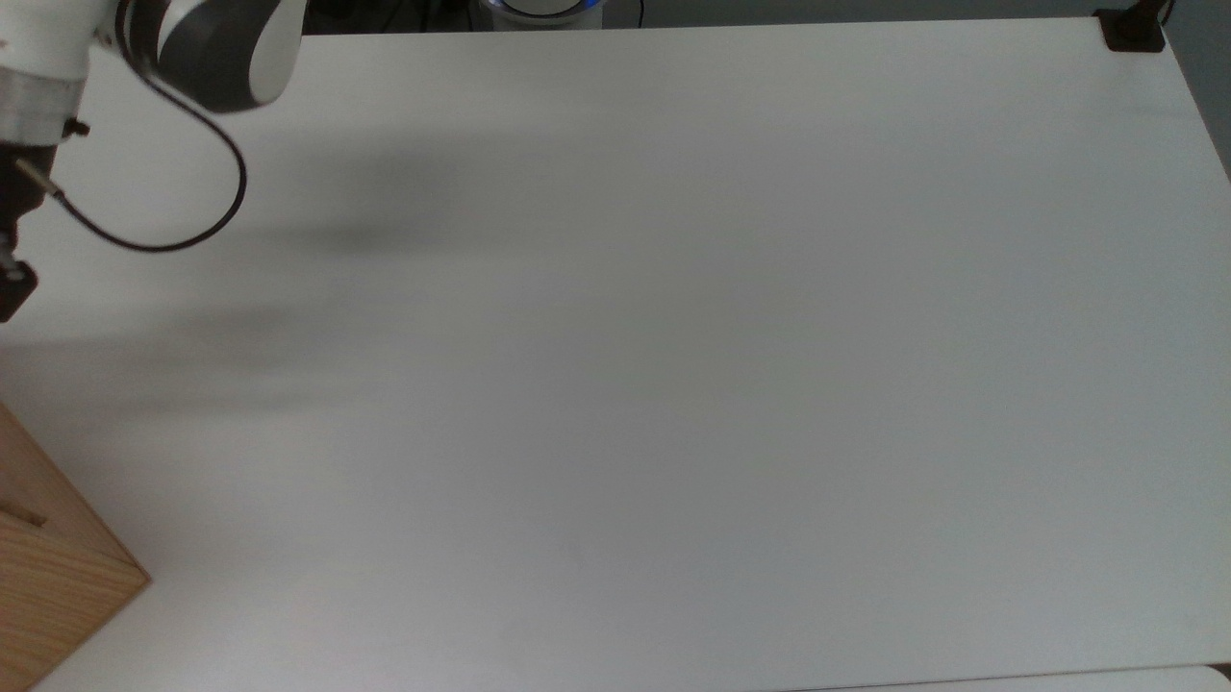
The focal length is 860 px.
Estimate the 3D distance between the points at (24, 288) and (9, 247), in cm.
3.0
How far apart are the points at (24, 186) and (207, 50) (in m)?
0.149
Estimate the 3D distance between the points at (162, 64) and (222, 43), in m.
0.056
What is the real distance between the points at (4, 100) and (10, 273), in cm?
11.4
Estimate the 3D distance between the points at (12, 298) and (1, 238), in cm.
4.0
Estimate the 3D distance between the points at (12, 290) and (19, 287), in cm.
0.5
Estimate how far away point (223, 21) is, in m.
0.560
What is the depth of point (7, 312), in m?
0.587
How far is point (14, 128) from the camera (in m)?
0.530
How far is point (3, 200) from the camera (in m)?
0.556
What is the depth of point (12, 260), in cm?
56.9
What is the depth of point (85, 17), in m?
0.528
